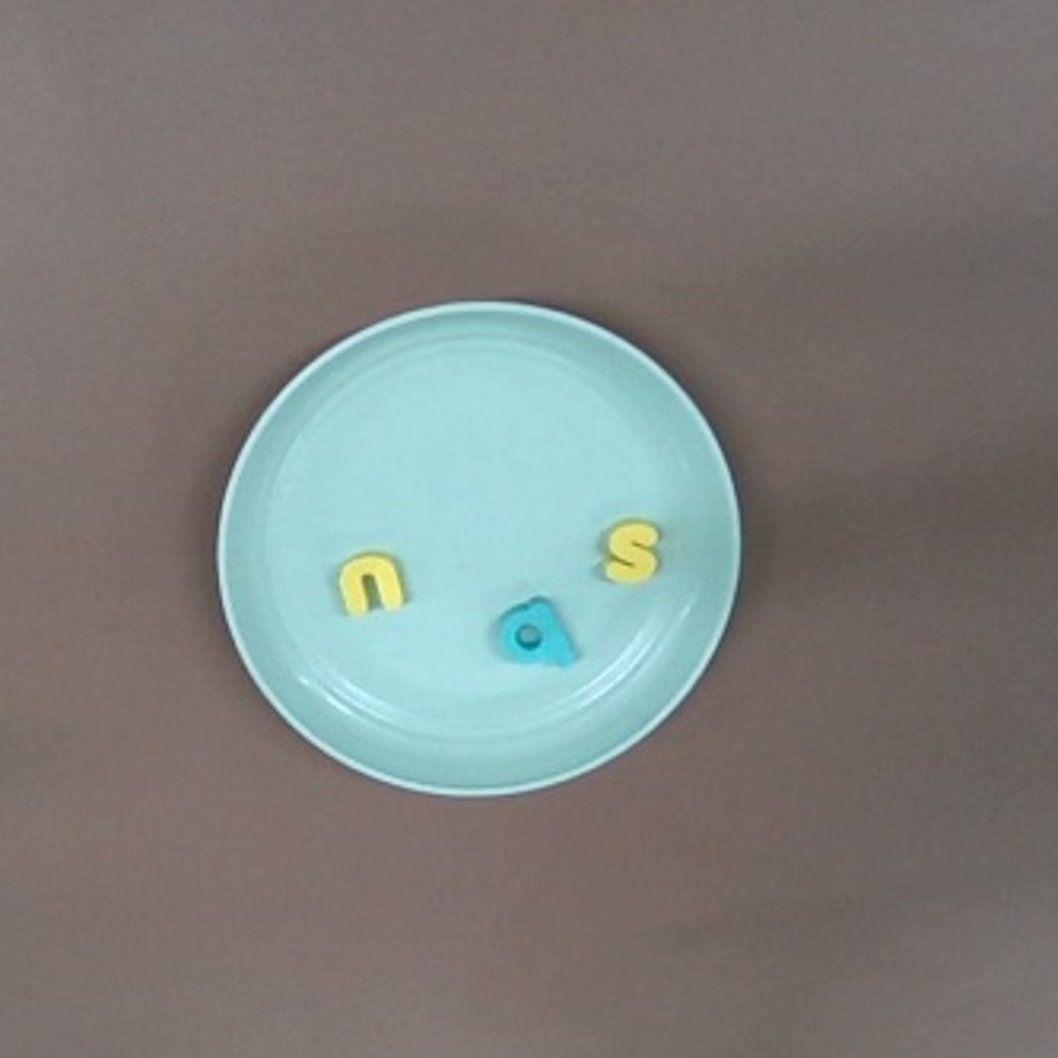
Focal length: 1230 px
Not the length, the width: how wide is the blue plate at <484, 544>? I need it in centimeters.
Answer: around 19.7 centimeters
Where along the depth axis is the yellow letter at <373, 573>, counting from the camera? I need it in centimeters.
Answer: around 49.0 centimeters
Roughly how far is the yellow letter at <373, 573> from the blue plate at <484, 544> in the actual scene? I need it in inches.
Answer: around 1.8 inches
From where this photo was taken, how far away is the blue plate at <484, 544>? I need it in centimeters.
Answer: around 48.9 centimeters
